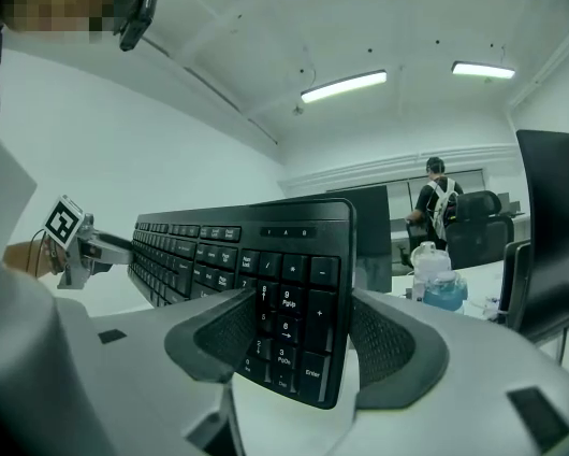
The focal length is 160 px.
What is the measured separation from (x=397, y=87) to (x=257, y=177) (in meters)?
3.07

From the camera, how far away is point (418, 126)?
6.974ft

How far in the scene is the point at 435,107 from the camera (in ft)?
6.07

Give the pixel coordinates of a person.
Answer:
[435,197]

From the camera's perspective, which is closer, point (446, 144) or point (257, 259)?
point (257, 259)

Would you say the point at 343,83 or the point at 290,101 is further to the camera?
the point at 290,101

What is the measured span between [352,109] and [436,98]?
5.646 feet

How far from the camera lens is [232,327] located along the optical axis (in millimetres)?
86

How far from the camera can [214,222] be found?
0.14 meters

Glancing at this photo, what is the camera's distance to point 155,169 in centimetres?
135.9

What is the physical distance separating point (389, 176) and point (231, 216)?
354.6cm

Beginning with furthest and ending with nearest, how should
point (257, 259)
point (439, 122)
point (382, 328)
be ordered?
point (439, 122)
point (257, 259)
point (382, 328)

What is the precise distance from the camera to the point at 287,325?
10.3 centimetres

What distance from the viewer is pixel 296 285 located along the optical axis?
0.338ft

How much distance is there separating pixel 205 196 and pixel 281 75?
220.7 centimetres

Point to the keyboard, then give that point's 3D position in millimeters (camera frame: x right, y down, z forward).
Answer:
(268, 259), at (-11, 22, 112)

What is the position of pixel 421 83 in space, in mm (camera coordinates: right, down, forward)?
(2278, -2423, 1525)

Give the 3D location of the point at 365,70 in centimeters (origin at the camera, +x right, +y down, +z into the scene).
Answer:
(122.7, -247.1, 166.6)

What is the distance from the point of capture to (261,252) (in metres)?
0.12
